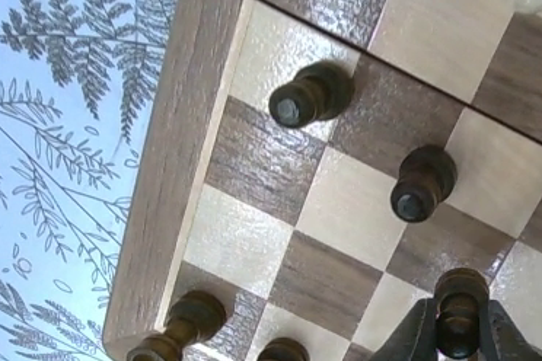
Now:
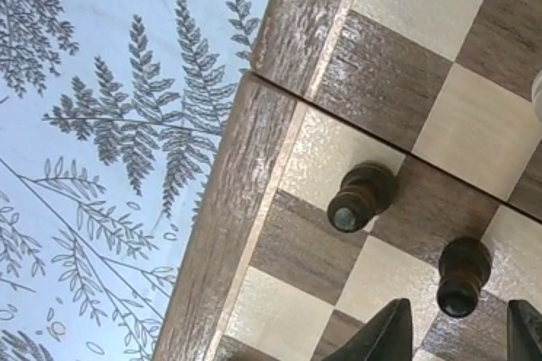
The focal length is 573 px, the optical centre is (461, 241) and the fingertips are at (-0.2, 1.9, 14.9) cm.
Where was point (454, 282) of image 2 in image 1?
[409, 184]
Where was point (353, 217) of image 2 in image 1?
[296, 110]
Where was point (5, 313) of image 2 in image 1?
out of view
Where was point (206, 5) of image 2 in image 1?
out of view
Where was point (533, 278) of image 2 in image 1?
[502, 191]
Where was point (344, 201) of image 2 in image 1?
[287, 92]
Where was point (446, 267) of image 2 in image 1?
[404, 173]
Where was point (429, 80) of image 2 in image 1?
out of view
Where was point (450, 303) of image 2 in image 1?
[403, 206]
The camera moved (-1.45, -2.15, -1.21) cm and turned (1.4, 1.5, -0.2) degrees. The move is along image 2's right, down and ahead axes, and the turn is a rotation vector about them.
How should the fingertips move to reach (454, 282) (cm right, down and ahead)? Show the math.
In image 1: (409, 184)
Lens distortion: small
Corrected for the turn = (409, 184) rotated by (-1.4, -1.5, 0.2) degrees = (394, 198)
Parallax in y = 198 - 282 = -84 px
Pixels from centre = 198 - 241 = -43 px
Depth = (focal length * move down - pixels from centre * move ahead) / parallax = (573 * (-2.15) - (-43) * (-1.21)) / (-84) = (-1231.95 - 52.03) / (-84) = -1283.98 / (-84) = 15.3 cm
Right of the camera = (x - centre x) * depth / focal length = (454 - 461) * 15.3 / 573 = -0.2 cm
Down from the camera = (y - centre y) * depth / focal length = (282 - 241) * 15.3 / 573 = 1.1 cm
Offset = (right, down, depth) - fingertips = (-0.2, 1.1, 15.3) - (-0.2, 1.9, 14.9) = (0.0, -0.8, 0.4) cm
If I closed now, would that point be between the fingertips? maybe
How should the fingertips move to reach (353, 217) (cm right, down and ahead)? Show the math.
In image 1: (296, 110)
Lens distortion: small
Corrected for the turn = (296, 110) rotated by (-1.4, -1.5, 0.2) degrees = (281, 123)
Parallax in y = 123 - 217 = -94 px
Pixels from centre = 123 - 241 = -118 px
Depth = (focal length * move down - pixels from centre * move ahead) / parallax = (573 * (-2.15) - (-118) * (-1.21)) / (-94) = (-1231.95 - 142.78) / (-94) = -1374.73 / (-94) = 14.6 cm
Right of the camera = (x - centre x) * depth / focal length = (353 - 461) * 14.6 / 573 = -2.8 cm
Down from the camera = (y - centre y) * depth / focal length = (217 - 241) * 14.6 / 573 = -0.6 cm
Offset = (right, down, depth) - fingertips = (-2.8, -0.6, 14.6) - (-0.2, 1.9, 14.9) = (-2.6, -2.5, -0.3) cm
If I closed now, would that point be between the fingertips? no
